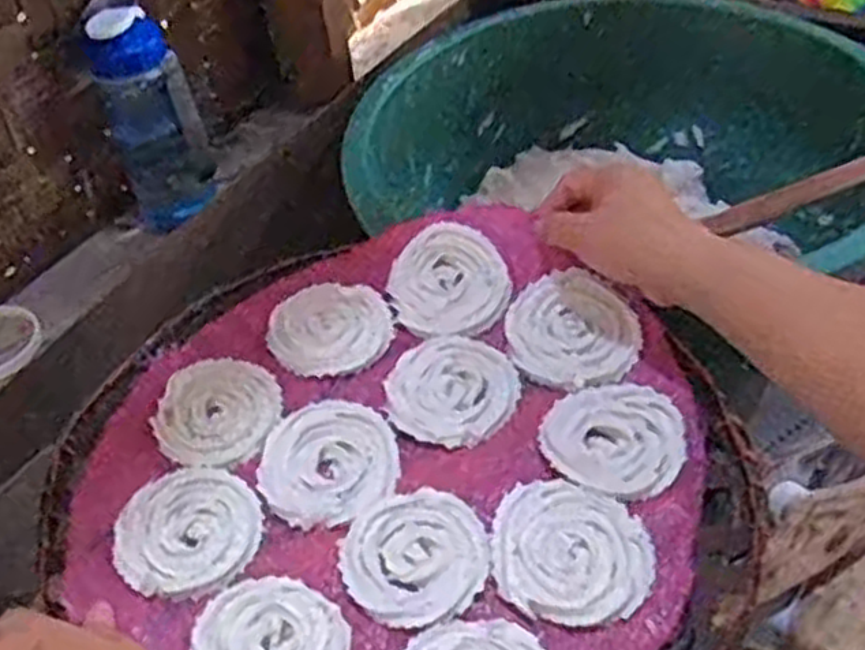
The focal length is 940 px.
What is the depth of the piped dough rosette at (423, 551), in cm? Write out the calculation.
Edges: (338, 559), (490, 559)
Real span: about 7.8 cm
Apparent span = 490 - 338 = 152 px
Depth = focal length * real span / apparent span = 940 * 7.8 / 152 = 48.2 cm
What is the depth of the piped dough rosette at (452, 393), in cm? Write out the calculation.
Edges: (384, 390), (521, 390)
Real span: about 8.1 cm
Apparent span = 521 - 384 = 137 px
Depth = focal length * real span / apparent span = 940 * 8.1 / 137 = 55.6 cm
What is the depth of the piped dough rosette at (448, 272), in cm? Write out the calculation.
Edges: (385, 286), (512, 286)
Real span: about 8.2 cm
Apparent span = 512 - 385 = 127 px
Depth = focal length * real span / apparent span = 940 * 8.2 / 127 = 60.7 cm
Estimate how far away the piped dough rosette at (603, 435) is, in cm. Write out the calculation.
Edges: (538, 442), (687, 442)
Real span: about 8.2 cm
Apparent span = 687 - 538 = 149 px
Depth = focal length * real span / apparent span = 940 * 8.2 / 149 = 51.7 cm
